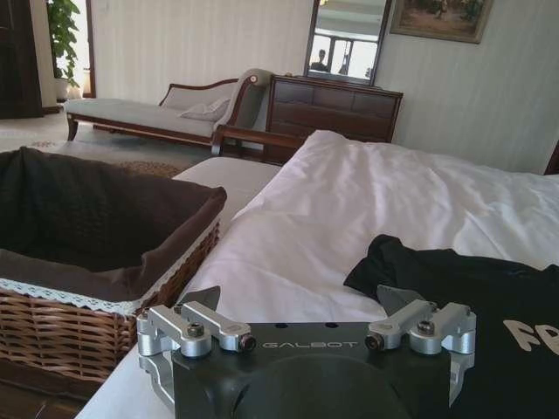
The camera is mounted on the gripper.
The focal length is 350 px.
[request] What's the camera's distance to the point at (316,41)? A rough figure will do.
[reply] 317 cm
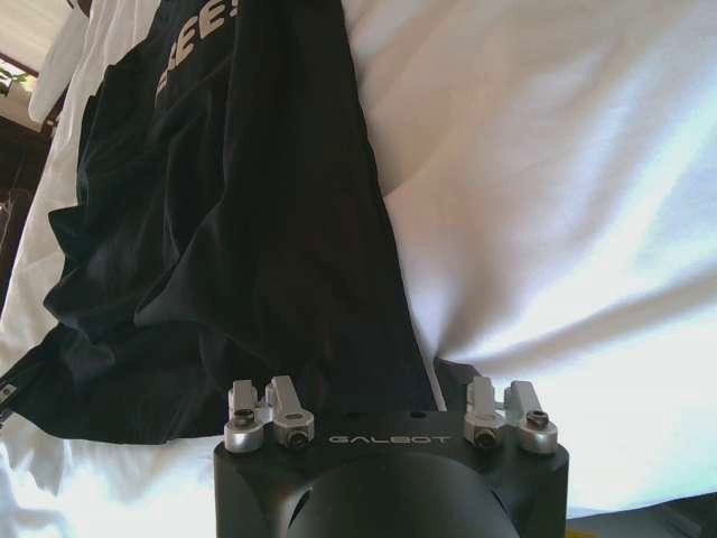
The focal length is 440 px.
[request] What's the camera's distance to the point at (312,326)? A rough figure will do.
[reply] 23 cm
